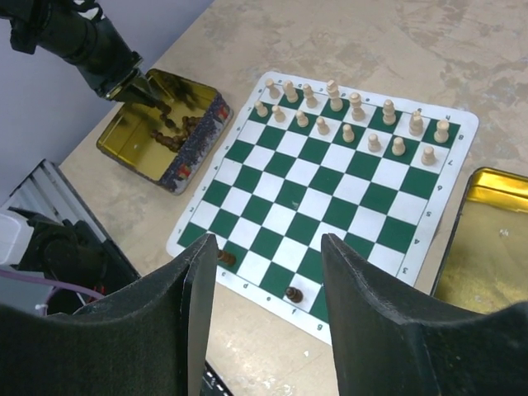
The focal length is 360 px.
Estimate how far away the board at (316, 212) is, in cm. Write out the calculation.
True size ≈ 33.4 cm
Endpoints: (265, 307), (381, 94)
Apparent size = sqrt((381 - 265)^2 + (307 - 94)^2) = 243 px
Depth = focal length * true size / apparent size = 360 * 33.4 / 243 = 49.5 cm
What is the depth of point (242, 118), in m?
0.575
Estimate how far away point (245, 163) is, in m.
0.541
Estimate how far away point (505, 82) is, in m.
0.456
